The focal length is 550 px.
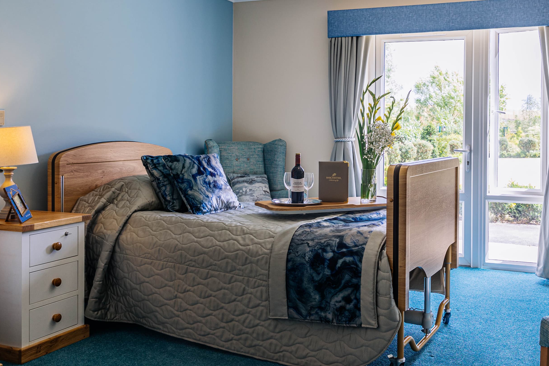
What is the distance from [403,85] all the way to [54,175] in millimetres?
2973

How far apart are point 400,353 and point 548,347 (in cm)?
89

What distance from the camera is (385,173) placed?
4.36m

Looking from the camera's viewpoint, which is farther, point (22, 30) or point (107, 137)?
point (107, 137)

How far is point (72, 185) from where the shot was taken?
3614mm

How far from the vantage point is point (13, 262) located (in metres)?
2.96

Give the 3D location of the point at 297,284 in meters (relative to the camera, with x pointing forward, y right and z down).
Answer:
(2.71, 0.12, 0.49)

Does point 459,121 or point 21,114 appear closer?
point 21,114

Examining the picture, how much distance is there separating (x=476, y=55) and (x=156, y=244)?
308 centimetres

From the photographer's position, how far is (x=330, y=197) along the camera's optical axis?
3236 millimetres

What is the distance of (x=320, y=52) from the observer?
505cm

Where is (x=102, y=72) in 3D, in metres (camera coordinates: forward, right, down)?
(3.97, -1.20, -0.78)

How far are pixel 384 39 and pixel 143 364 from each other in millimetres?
3395

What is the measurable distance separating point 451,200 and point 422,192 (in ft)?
2.31

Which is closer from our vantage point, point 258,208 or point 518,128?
point 258,208

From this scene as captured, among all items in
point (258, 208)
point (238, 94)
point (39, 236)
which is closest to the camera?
point (39, 236)

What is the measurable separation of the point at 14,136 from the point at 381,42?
3.16m

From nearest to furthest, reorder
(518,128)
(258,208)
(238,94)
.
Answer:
(258,208)
(518,128)
(238,94)

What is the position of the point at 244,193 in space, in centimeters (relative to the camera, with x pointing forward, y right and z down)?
(468, -24, 8)

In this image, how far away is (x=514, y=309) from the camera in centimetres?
359

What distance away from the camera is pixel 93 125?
392 cm

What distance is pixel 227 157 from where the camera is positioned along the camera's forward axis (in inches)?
195

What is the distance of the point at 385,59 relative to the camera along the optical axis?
4.93 m
